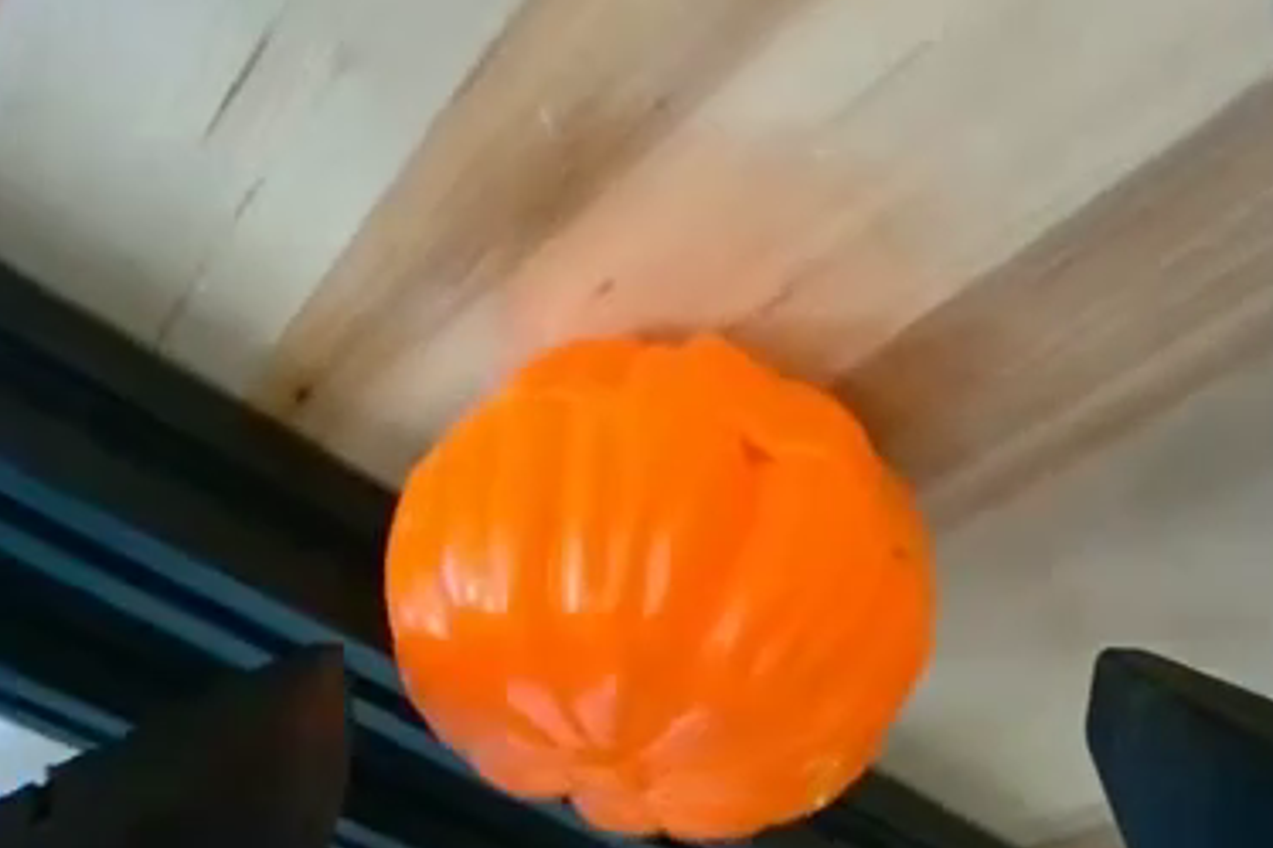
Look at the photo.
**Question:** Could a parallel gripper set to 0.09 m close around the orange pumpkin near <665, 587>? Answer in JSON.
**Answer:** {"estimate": true}

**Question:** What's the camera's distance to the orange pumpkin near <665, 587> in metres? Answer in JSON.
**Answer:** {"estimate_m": 0.089}

